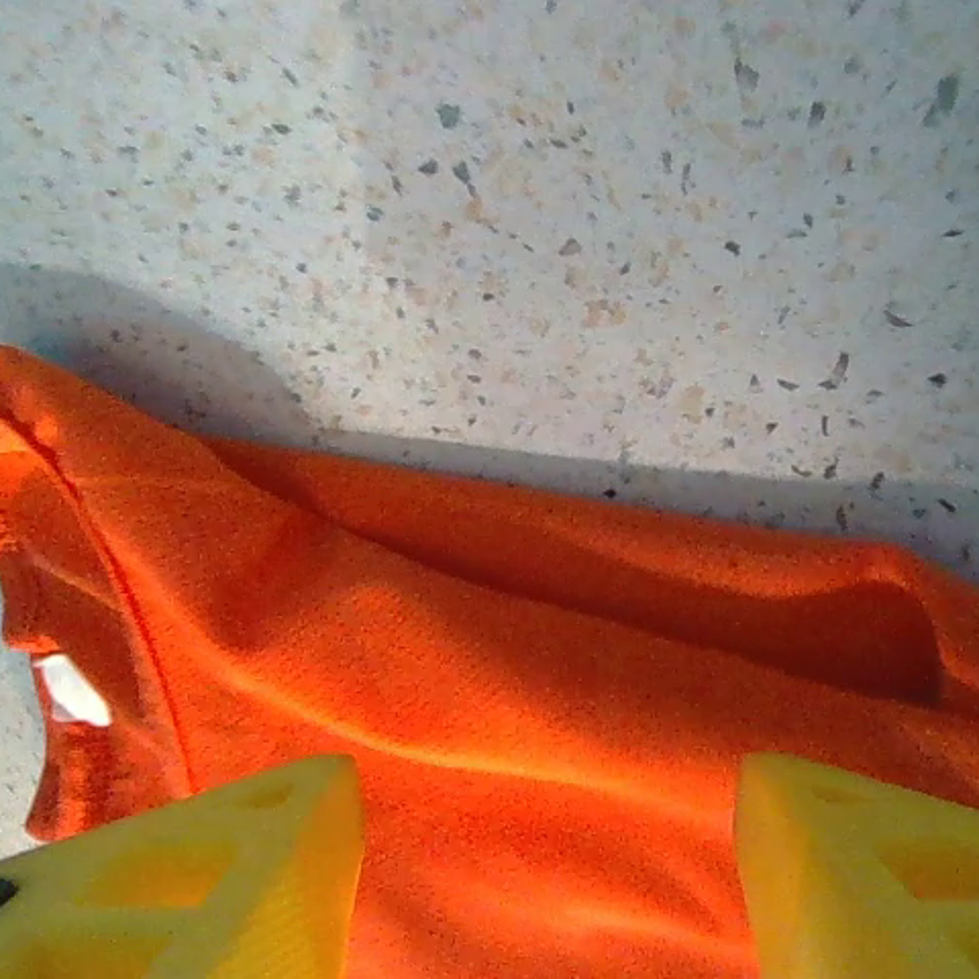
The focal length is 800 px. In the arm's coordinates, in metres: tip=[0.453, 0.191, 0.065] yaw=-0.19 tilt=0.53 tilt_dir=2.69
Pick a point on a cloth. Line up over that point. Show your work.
Cloth: at (547, 674)
Where the gripper would land: (645, 675)
Offset right in the image ~ -0.016 m
Offset up in the image ~ -0.003 m
Image right, in the arm's axes = (cos(yaw), sin(yaw)) = (cos(-0.19), sin(-0.19)) = (0.982, -0.189)
Image up, in the arm's axes = (-sin(yaw), cos(yaw)) = (0.189, 0.982)
Move = offset right * image right + offset up * image up = -0.016 * (0.982, -0.189) + (-0.003) * (0.189, 0.982) = (-0.016, 0.000) m
Goal = tip + move = (0.453, 0.191) + (-0.016, 0.000) = (0.437, 0.191) m
Distance to move = sqrt((-0.016)**2 + 0.000**2) = 0.016 m
Lined up already (within 0.02 m)? 0.016 < 0.02, so yes
